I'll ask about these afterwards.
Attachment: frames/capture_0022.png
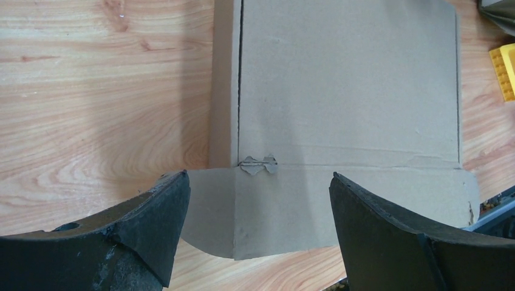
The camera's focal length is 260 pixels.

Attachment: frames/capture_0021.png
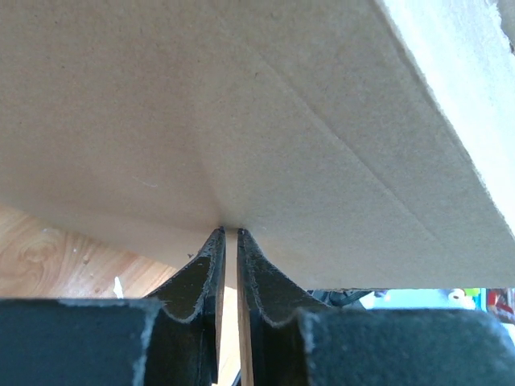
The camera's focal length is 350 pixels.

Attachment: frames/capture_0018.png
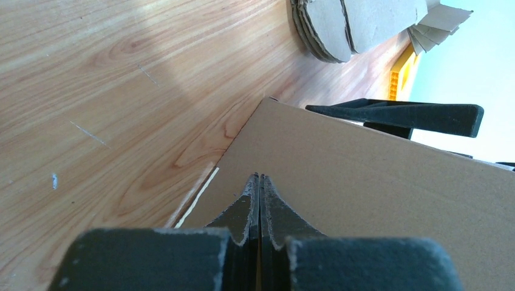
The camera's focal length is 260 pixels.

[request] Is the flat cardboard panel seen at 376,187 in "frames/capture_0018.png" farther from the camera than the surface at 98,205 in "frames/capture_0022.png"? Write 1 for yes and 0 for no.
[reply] 0
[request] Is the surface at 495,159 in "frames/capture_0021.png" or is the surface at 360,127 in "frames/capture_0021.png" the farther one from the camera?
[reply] The surface at 495,159 in "frames/capture_0021.png".
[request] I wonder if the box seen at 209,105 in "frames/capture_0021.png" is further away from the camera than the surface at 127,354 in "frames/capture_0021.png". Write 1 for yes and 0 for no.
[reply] 1
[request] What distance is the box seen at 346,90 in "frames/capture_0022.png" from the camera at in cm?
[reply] Roughly 21.4 cm.
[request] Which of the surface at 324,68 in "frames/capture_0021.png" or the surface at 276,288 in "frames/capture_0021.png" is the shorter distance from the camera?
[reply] The surface at 324,68 in "frames/capture_0021.png".
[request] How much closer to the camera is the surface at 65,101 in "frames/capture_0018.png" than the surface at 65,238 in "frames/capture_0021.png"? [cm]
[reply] 9.1 cm.
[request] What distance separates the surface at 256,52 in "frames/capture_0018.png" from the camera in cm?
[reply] Roughly 16.9 cm.
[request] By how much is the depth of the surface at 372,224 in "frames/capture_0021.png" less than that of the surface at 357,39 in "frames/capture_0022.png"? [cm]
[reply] 9.9 cm.
